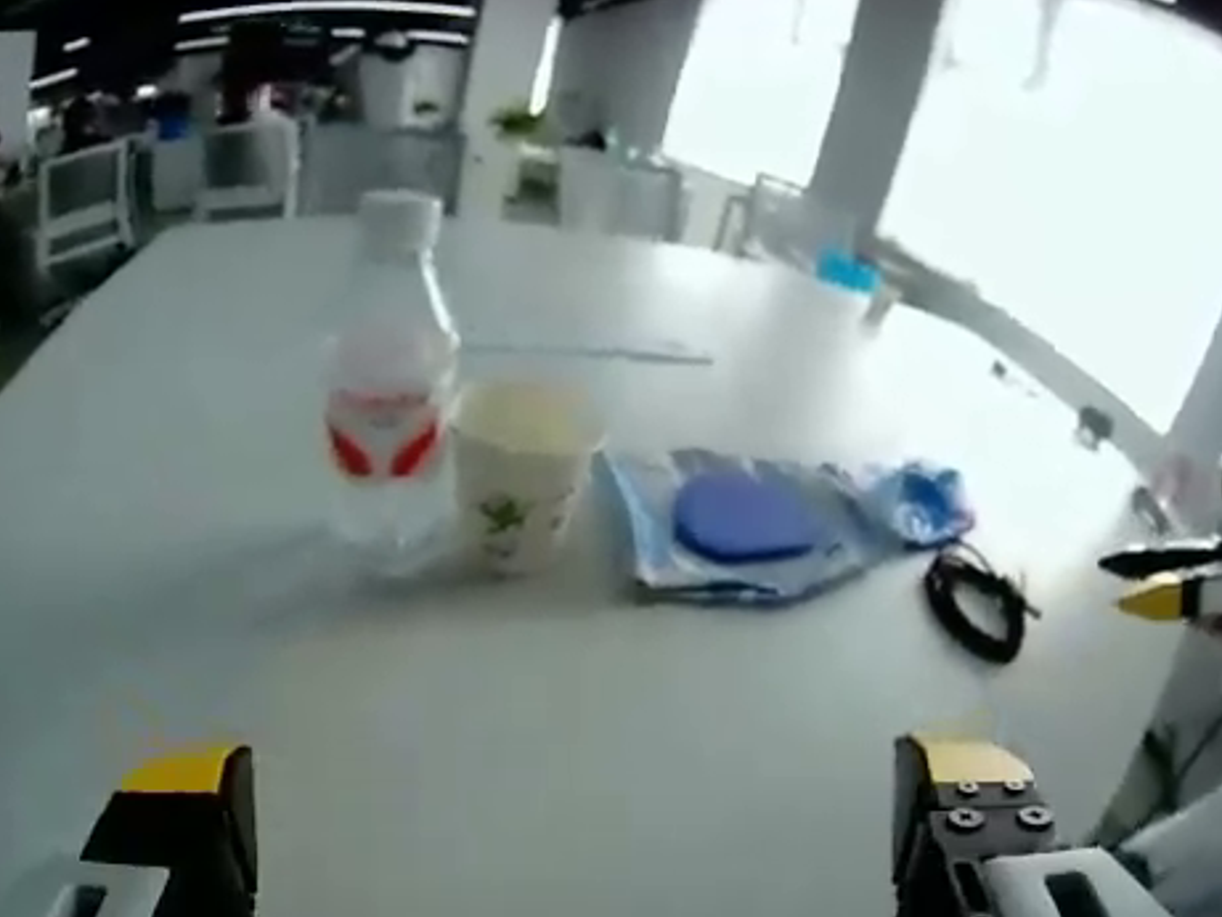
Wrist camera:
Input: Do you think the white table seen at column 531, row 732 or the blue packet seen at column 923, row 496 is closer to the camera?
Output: The white table.
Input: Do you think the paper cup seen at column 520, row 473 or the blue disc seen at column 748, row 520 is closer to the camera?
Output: The paper cup.
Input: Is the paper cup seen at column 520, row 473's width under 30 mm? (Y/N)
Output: N.
